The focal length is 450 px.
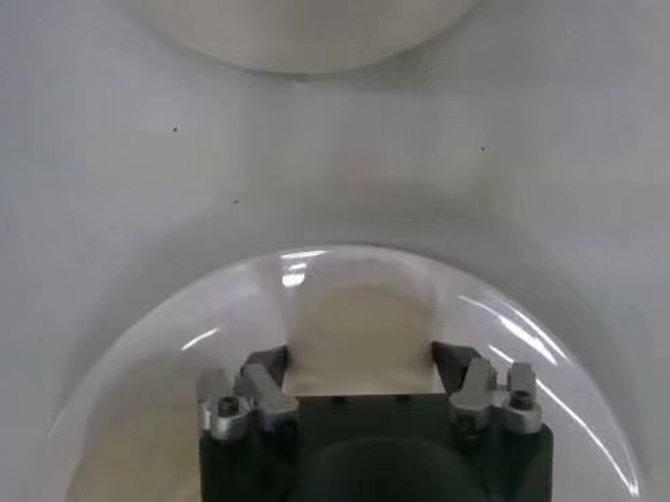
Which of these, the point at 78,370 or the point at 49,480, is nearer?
the point at 49,480

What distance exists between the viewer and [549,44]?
11.41 inches

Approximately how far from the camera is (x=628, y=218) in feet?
0.894

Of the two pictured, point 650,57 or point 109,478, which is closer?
point 109,478

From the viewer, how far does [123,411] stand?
239mm

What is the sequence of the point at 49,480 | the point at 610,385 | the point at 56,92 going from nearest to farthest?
1. the point at 49,480
2. the point at 610,385
3. the point at 56,92

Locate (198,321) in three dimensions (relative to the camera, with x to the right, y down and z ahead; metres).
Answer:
(-0.073, 0.038, 0.244)

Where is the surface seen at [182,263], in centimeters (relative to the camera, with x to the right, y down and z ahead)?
(-9.0, 0.8, 27.0)

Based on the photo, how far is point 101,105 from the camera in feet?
0.938

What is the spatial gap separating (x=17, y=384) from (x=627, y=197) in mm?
379

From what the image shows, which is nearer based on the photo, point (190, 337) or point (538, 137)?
point (190, 337)

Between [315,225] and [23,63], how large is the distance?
211mm

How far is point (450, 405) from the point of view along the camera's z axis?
15.5cm

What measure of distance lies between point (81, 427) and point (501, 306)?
0.229 meters

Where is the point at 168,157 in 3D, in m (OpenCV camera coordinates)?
(-0.101, -0.057, 0.280)

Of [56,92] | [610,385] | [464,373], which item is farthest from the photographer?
[56,92]

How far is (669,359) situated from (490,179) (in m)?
0.151

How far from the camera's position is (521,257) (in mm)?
269

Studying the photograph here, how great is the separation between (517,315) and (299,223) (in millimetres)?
135

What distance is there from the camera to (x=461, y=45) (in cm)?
29.0

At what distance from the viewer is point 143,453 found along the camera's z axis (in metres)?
0.239

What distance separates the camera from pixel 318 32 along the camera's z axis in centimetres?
28.1

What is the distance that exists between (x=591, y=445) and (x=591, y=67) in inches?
9.15
